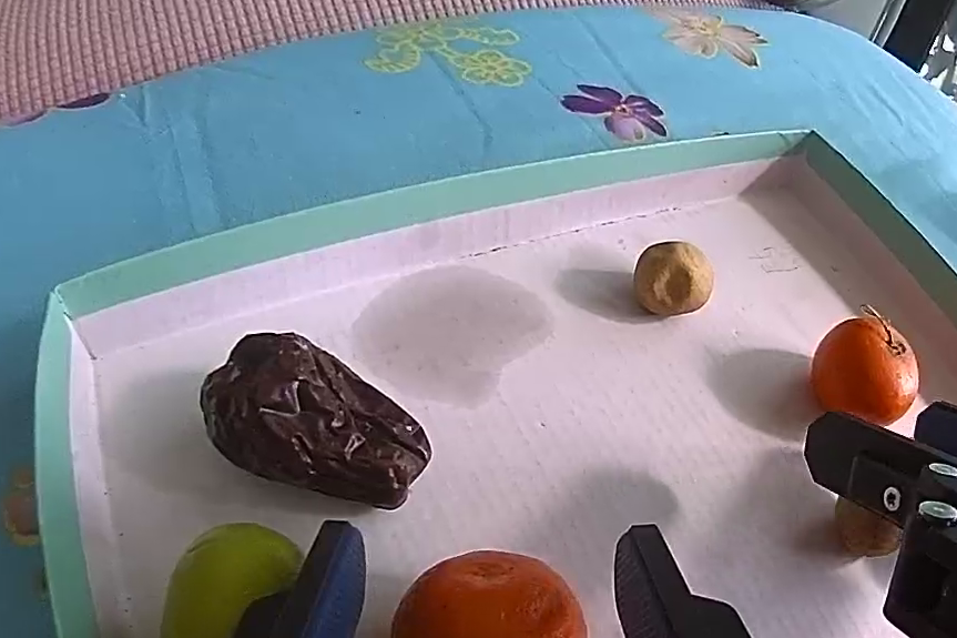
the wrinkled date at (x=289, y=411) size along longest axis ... 5 cm.
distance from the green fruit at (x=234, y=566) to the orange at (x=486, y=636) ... 5 cm.
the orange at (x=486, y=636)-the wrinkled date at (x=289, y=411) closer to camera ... The orange.
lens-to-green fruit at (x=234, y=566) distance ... 12 cm.
